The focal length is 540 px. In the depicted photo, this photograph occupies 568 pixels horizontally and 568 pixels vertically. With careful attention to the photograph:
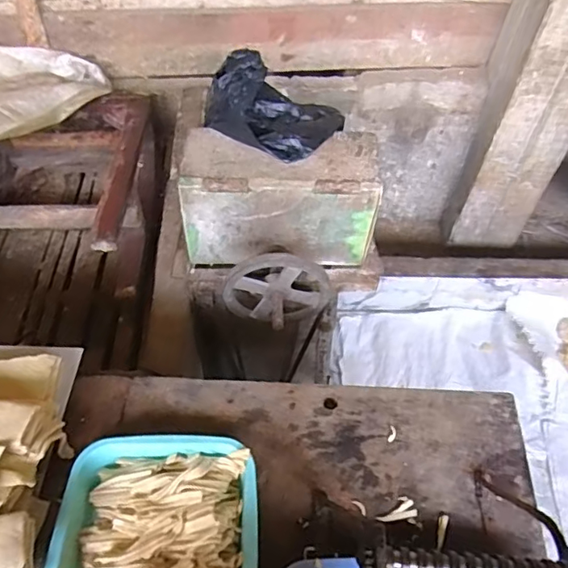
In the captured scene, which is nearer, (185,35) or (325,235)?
(325,235)

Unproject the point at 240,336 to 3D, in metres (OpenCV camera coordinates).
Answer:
(-0.098, 0.115, 1.206)

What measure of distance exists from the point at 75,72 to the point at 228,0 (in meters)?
0.470

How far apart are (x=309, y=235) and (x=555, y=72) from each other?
3.014 feet

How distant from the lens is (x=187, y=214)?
0.979 metres

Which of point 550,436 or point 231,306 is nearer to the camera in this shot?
point 231,306

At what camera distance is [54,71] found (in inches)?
59.49

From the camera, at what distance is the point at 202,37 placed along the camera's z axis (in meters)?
1.543

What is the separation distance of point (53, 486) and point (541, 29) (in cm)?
145.6

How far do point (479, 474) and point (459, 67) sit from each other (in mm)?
1383

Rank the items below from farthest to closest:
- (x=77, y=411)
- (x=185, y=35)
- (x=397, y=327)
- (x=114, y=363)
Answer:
(x=397, y=327), (x=185, y=35), (x=114, y=363), (x=77, y=411)

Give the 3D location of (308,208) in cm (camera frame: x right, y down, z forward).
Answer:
(4.4, -13.5, 97.3)

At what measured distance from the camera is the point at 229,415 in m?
0.727

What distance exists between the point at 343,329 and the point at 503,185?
69.1 centimetres

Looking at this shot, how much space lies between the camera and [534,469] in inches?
59.56

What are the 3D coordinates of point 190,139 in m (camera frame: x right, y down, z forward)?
(-0.165, -0.255, 0.960)

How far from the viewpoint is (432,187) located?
6.445ft

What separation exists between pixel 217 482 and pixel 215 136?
1.972ft

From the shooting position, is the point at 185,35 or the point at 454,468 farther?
the point at 185,35

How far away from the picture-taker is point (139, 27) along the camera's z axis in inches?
59.40

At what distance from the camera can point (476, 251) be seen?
1988mm

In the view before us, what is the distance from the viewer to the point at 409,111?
1.714 meters

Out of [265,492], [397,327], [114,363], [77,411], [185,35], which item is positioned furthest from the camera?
[397,327]
